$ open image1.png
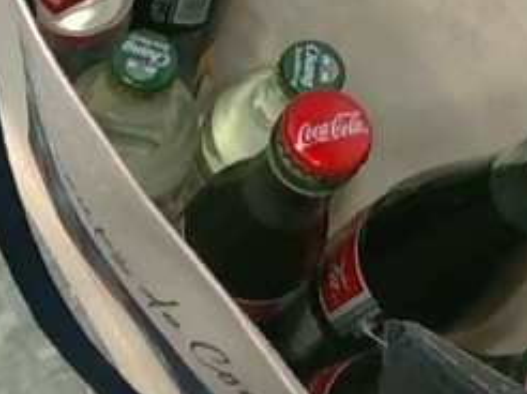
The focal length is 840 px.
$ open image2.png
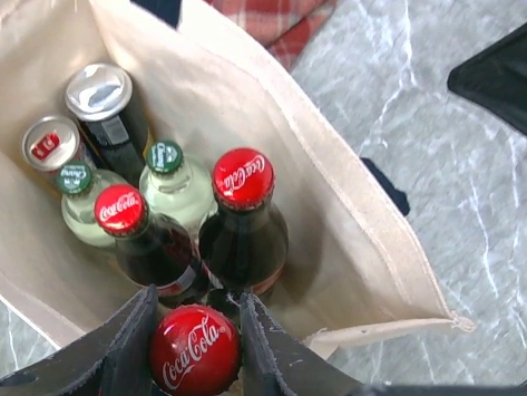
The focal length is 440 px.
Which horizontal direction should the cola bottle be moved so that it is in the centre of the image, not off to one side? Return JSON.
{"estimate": "right"}
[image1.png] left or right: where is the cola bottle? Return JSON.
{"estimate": "right"}
